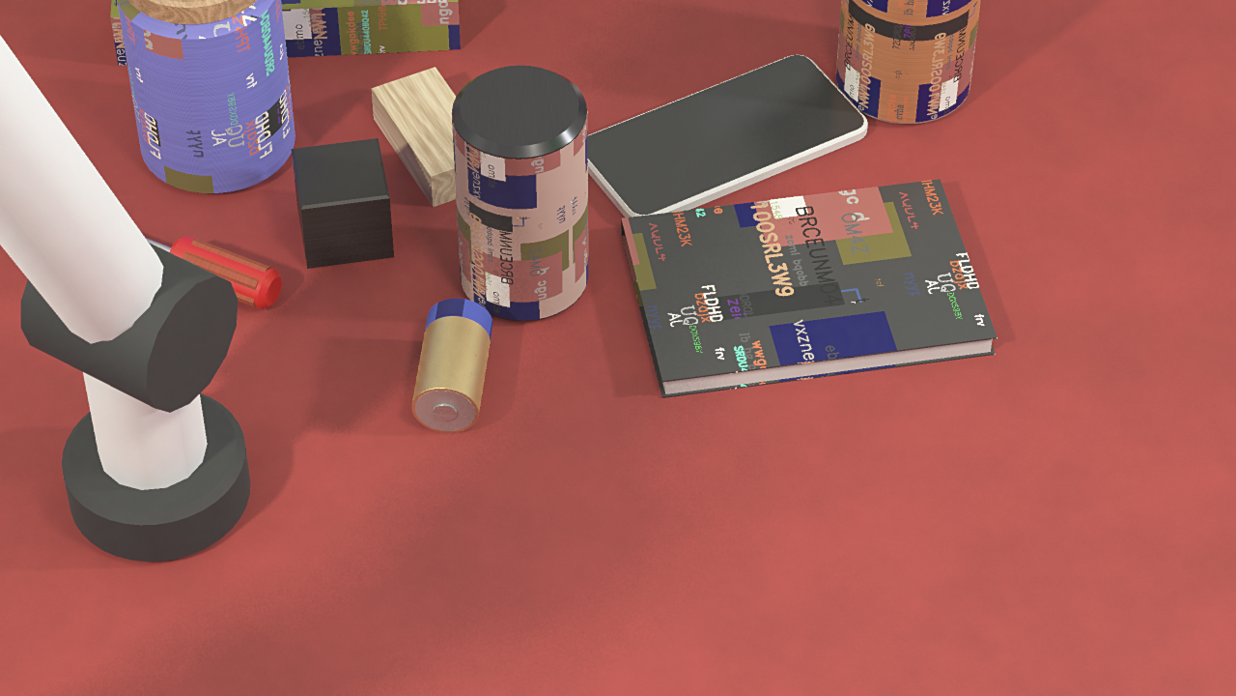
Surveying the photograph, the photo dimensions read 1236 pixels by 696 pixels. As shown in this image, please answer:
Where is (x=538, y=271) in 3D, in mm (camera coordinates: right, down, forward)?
(-40, -38, 1489)

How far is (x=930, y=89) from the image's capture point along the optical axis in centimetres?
159.9

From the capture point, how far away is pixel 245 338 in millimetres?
1511

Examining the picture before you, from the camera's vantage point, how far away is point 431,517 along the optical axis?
1432 mm

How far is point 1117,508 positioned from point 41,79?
2.089ft

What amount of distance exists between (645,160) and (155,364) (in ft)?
1.207

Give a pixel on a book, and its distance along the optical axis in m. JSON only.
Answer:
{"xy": [804, 288], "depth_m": 1.519}

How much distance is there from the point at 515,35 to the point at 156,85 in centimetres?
23.2

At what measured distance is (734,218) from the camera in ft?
5.094

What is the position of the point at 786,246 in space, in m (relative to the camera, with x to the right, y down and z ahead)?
(0.087, -0.053, 1.539)

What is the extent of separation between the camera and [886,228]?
154.8cm

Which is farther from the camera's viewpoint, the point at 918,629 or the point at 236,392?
the point at 236,392

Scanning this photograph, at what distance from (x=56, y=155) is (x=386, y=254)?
36.4 cm

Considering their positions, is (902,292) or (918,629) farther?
(902,292)

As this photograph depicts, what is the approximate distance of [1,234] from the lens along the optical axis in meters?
1.227

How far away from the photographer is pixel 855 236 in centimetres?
154.4

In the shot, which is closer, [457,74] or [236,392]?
[236,392]

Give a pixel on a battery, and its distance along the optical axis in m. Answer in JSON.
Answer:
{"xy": [452, 365], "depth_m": 1.455}

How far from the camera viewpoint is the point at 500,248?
147.8cm
